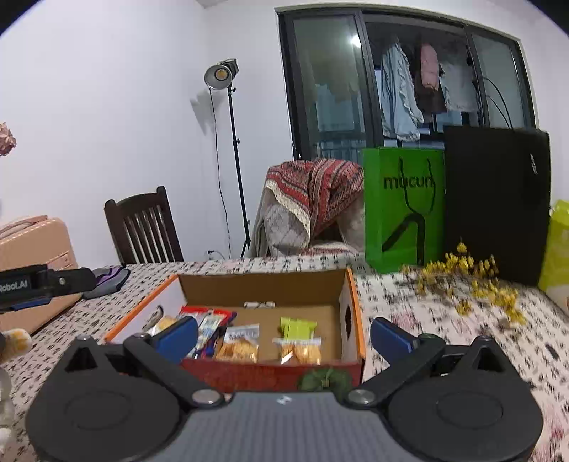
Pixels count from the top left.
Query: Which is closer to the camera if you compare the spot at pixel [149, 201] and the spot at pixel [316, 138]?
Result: the spot at pixel [149, 201]
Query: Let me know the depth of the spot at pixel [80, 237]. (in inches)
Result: 28.2 inches
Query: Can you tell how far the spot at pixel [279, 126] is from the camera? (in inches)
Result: 68.6 inches
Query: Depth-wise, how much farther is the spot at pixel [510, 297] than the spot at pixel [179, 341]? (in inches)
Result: 7.5 inches
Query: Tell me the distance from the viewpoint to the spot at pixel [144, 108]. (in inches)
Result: 40.5 inches
